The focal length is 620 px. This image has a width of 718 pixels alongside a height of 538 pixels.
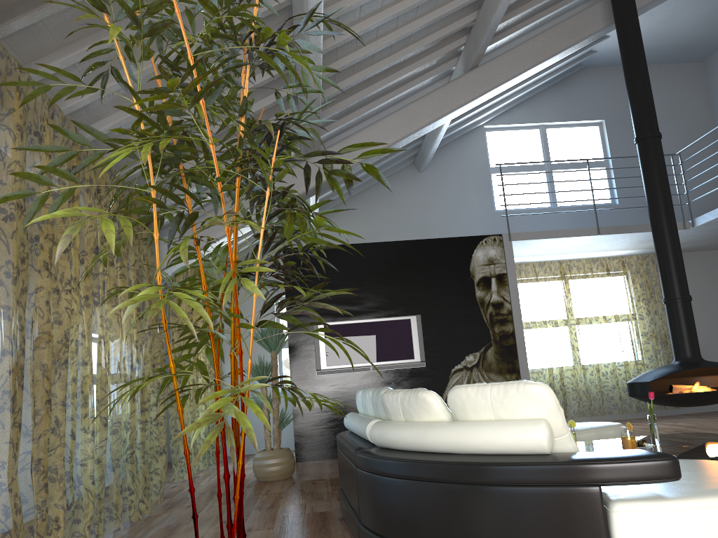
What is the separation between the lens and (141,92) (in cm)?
176

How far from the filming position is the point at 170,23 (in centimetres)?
179

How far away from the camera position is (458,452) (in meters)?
2.45

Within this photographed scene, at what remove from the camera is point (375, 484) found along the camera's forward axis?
274 centimetres

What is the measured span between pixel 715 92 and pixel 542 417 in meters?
10.3

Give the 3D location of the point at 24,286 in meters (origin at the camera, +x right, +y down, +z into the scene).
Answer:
(-4.59, 0.24, 8.52)

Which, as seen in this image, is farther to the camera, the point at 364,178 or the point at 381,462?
the point at 364,178

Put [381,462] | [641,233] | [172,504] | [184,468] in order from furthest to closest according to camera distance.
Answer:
[184,468], [641,233], [172,504], [381,462]

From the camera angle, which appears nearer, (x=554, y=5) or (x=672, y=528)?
(x=672, y=528)

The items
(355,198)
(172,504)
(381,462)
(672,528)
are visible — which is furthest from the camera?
(355,198)

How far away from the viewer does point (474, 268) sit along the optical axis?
26.1ft

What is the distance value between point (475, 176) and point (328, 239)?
2575 millimetres

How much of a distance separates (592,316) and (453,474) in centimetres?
1296

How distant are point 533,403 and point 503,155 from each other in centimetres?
844

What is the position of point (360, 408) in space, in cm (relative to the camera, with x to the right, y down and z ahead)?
(1, 94, 417)

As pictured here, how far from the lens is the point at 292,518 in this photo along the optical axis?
4083 millimetres

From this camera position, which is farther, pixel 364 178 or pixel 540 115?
pixel 540 115

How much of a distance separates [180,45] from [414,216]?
792 centimetres

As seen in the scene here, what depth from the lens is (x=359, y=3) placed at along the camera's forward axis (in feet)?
15.2

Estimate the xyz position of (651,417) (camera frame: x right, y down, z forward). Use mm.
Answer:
(1821, 927, 3868)

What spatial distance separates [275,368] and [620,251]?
584 centimetres

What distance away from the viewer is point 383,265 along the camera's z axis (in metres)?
7.87

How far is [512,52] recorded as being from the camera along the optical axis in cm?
679
